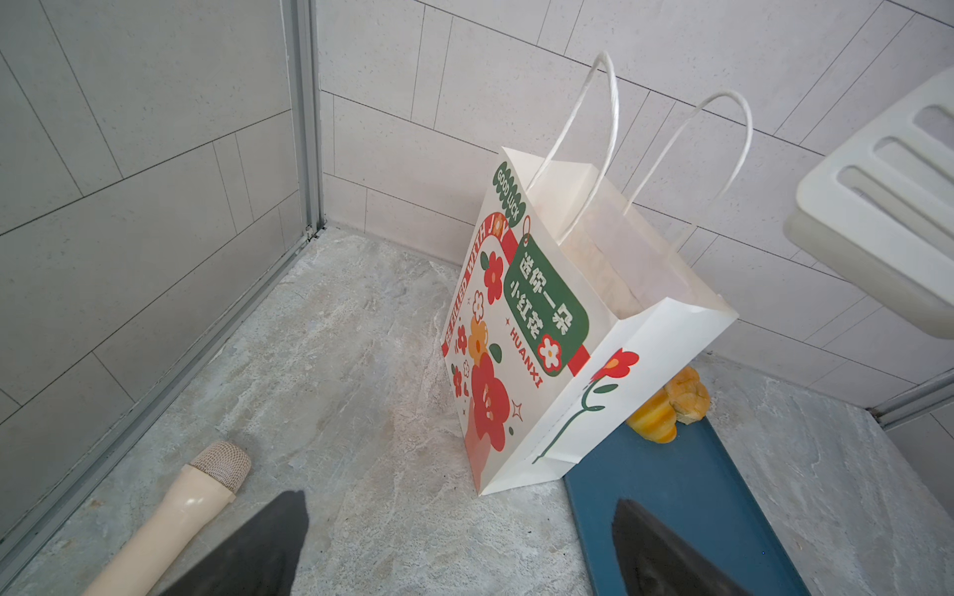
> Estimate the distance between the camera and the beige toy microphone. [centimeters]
29.3 cm.
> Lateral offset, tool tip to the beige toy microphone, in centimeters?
Left 21.7 cm.
